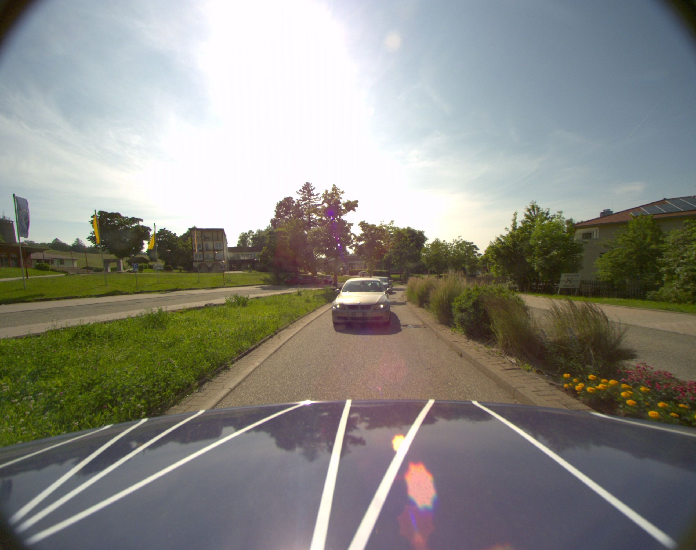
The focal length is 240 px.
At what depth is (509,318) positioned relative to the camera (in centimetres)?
377

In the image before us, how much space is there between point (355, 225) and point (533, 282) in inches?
596

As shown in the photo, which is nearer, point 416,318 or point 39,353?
point 39,353

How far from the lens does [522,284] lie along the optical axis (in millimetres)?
15981

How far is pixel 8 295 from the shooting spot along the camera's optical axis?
17244 millimetres

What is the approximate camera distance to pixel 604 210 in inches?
1558

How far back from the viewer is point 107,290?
22526 mm

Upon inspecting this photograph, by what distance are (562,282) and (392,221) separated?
56.1 metres

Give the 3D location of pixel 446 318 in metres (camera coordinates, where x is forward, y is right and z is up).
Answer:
(6.41, 2.55, -1.06)

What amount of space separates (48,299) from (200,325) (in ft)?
68.1

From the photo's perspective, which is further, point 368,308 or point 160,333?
point 368,308

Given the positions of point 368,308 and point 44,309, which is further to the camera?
point 44,309

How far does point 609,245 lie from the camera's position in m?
24.3

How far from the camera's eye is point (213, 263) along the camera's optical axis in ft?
229

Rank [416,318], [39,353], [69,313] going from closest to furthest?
[39,353] < [416,318] < [69,313]

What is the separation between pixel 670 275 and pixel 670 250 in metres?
1.07

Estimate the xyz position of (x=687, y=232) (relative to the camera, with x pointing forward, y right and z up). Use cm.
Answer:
(914, 1263, 168)

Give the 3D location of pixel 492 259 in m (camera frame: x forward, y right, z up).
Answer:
(19.01, 11.10, 1.42)

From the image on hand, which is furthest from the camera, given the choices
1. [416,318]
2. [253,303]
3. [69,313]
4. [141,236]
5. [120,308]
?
[141,236]

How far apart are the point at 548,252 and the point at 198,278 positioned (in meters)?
39.9

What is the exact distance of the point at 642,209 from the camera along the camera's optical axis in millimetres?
30265

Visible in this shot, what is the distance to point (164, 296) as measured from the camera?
71.9 feet

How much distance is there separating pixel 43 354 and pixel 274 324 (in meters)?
4.32
